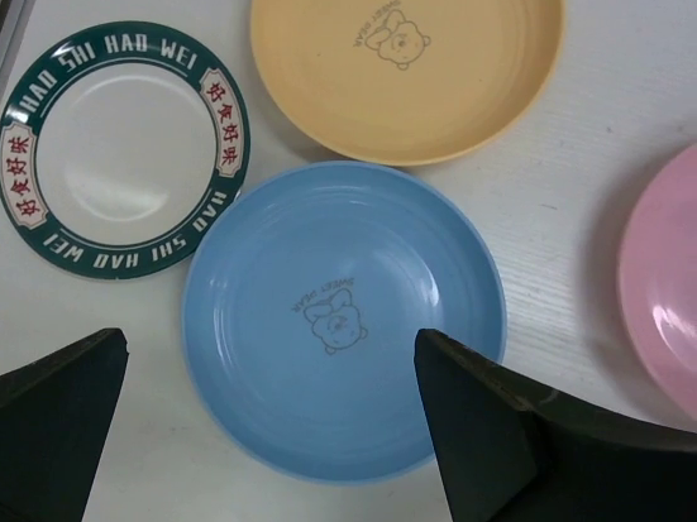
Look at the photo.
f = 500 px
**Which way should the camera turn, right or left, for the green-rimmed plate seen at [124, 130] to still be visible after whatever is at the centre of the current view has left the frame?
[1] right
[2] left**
2

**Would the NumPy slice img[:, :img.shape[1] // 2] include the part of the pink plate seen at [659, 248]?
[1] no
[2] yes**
1

